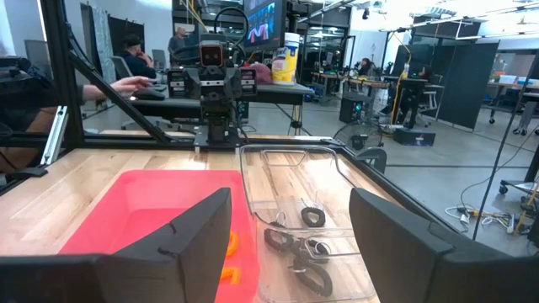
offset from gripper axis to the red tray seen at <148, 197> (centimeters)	20.4 left; 16.8 down
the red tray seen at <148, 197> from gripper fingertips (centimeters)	39.5
